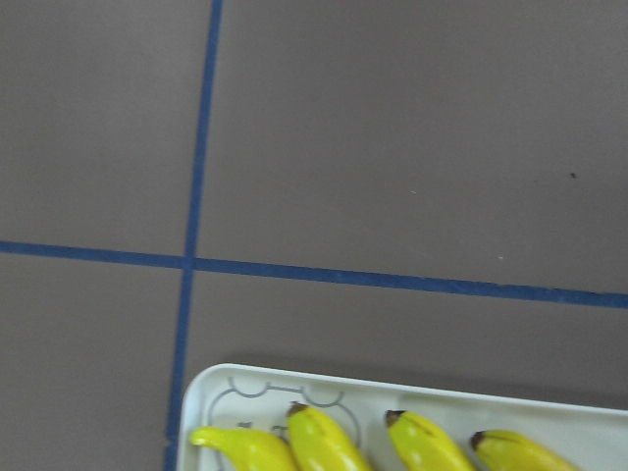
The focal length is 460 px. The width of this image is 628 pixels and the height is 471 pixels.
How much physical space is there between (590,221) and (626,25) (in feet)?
0.50

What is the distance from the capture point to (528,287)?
0.32 meters

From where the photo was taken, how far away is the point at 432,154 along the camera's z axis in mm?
348

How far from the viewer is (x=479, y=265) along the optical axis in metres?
0.33

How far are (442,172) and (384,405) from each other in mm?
177

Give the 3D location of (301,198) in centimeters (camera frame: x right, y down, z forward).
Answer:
(-1.0, -3.1, 36.0)

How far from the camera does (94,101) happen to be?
40.2 cm

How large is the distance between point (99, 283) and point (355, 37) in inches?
11.45

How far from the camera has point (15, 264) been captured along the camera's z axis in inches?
15.43

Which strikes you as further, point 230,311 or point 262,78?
point 262,78

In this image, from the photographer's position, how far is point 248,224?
36.4 cm

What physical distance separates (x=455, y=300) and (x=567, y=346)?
0.08 metres

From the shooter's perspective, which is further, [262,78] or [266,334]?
[262,78]

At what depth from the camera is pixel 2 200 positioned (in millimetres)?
403

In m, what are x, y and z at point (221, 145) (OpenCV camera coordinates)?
(-0.077, -0.076, 0.377)

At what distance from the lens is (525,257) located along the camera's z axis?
32.7 centimetres

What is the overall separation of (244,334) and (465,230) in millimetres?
184

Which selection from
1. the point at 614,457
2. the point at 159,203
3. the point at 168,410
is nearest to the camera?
the point at 614,457

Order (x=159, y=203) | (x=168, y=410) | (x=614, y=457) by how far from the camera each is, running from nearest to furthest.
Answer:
(x=614, y=457) → (x=168, y=410) → (x=159, y=203)

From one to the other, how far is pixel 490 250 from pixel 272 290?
0.540ft

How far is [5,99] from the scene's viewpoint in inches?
16.44

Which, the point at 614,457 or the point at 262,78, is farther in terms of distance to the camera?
the point at 262,78

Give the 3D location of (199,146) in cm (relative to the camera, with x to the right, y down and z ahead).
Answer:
(-9.5, -7.6, 38.0)
